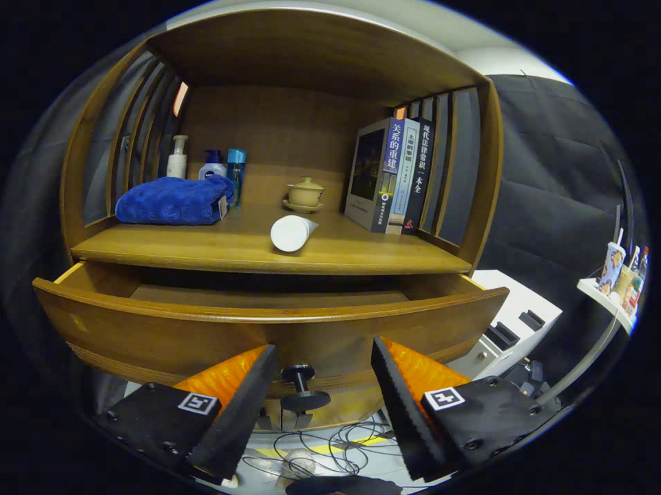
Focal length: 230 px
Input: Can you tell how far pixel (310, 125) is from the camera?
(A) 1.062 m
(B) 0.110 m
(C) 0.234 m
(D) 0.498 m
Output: (D) 0.498 m
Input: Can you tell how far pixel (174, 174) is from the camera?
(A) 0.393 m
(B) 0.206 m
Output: (A) 0.393 m
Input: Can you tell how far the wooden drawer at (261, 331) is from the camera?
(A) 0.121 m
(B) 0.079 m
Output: (A) 0.121 m
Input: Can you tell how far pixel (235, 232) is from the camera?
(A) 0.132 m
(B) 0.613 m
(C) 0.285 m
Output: (C) 0.285 m
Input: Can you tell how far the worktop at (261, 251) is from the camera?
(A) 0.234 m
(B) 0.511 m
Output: (A) 0.234 m
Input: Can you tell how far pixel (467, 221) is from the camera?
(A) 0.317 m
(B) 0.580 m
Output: (A) 0.317 m
